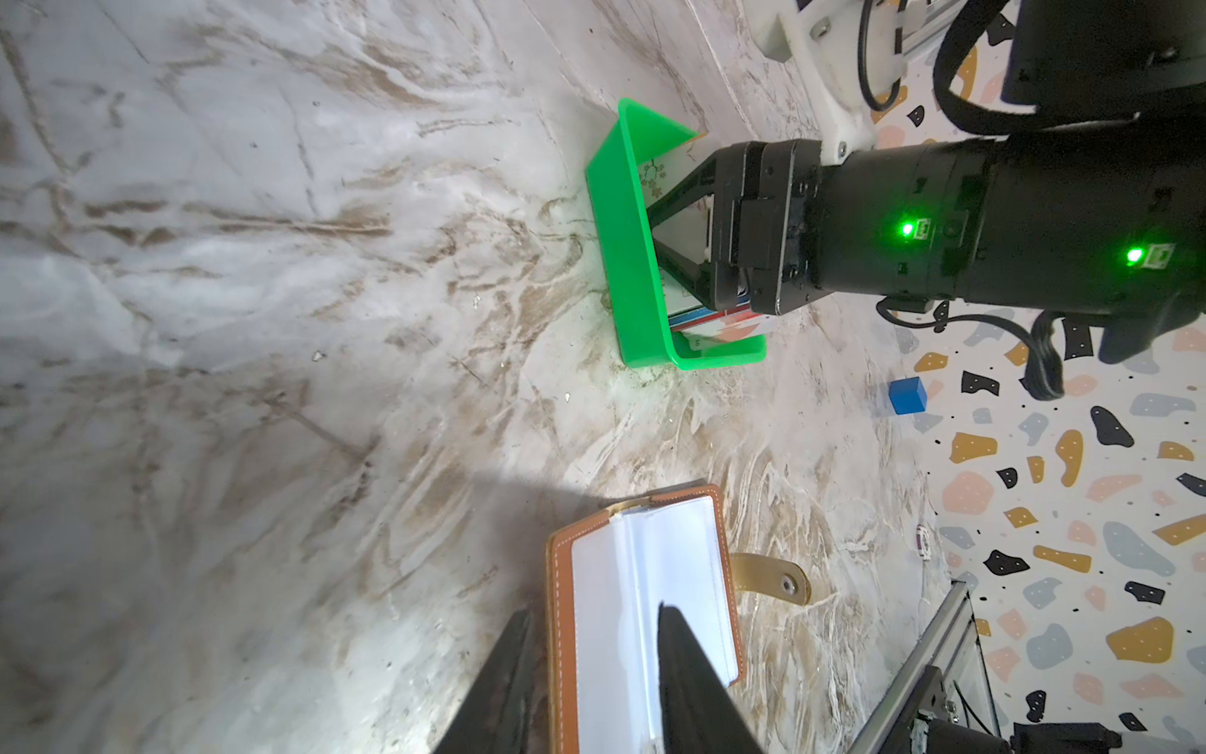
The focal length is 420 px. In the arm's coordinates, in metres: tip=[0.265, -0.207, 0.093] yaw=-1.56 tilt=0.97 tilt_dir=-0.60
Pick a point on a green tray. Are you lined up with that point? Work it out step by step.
Green tray: at (647, 134)
Going straight down, the gripper lands at: (445, 596)
Gap right in the picture ≈ 0.072 m
Gap up in the picture ≈ 0.209 m
Picture right, in the arm's axes = (cos(yaw), sin(yaw)) = (cos(-1.56), sin(-1.56)) = (0.011, -1.000)
Picture up, in the arm's axes = (-sin(yaw), cos(yaw)) = (1.000, 0.011)
Move = gap right * picture right + gap up * picture up = 0.072 * (0.011, -1.000) + 0.209 * (1.000, 0.011) = (0.210, -0.070) m
Target = tip + move = (0.265, -0.207) + (0.210, -0.070) = (0.475, -0.277) m
Distance to move = sqrt(0.210^2 + (-0.070)^2) = 0.221 m
Lined up (within 0.02 m)? 0.221 >= 0.02, so no
